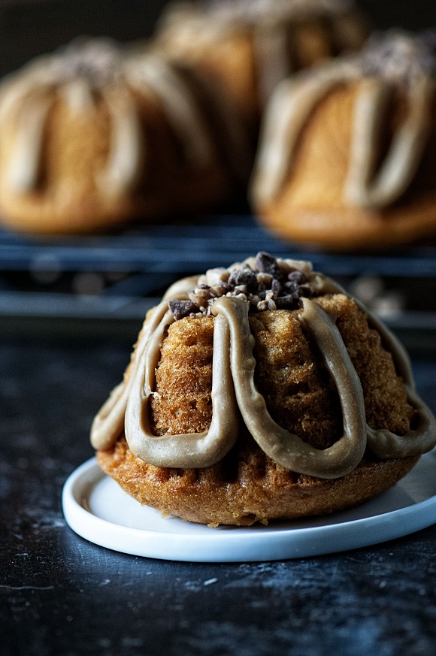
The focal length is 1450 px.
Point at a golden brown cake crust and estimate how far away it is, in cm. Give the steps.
Pixel: (286, 405)
Opposite edges: (110, 475), (399, 378)
Apparent size = √((399 − 110)² + (475 − 378)²) = 305 px
Physical size ≈ 8.7 cm
Distance from the camera = focal length × physical size / apparent size = 1450 × 8.7 / 305 = 41.4 cm
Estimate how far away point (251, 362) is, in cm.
40.9
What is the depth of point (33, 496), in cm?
48.9
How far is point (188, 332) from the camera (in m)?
0.418
